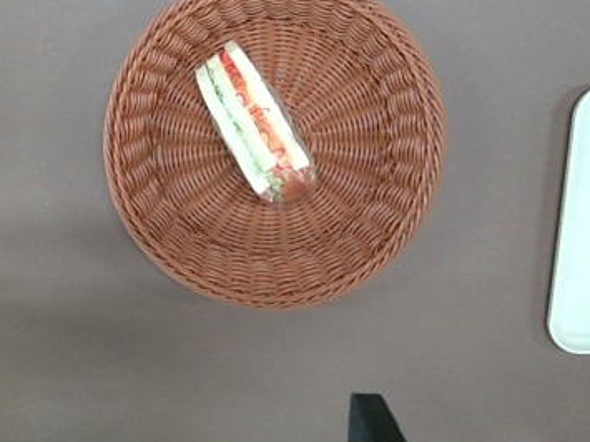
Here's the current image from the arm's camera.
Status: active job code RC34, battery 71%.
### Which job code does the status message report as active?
RC34

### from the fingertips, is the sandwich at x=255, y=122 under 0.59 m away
Yes.

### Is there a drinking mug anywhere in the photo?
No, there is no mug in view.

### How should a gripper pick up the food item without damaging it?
Grip it gently across its narrow sides, using light force so the soft bread isn't crushed.

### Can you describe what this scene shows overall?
A round brown woven basket sits on a plain grey surface with a wrapped sandwich inside it. Part of a white, round-cornered object shows at the right edge, and a dark gripper tip pokes in at the bottom.

